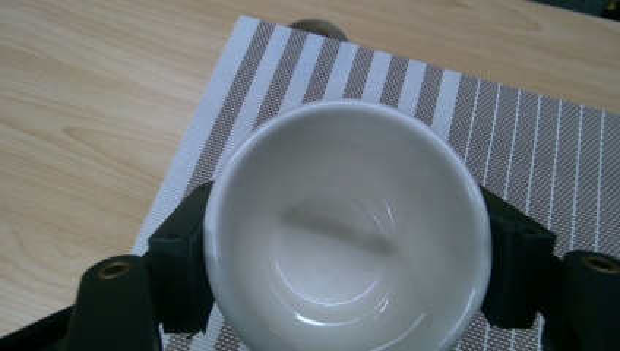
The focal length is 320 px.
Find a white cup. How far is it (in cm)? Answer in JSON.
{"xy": [347, 231], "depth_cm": 9.5}
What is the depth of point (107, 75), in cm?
20.0
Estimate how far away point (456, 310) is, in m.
0.070
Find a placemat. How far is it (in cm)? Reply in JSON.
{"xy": [534, 142], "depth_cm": 19.0}
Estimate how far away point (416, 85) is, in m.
0.200
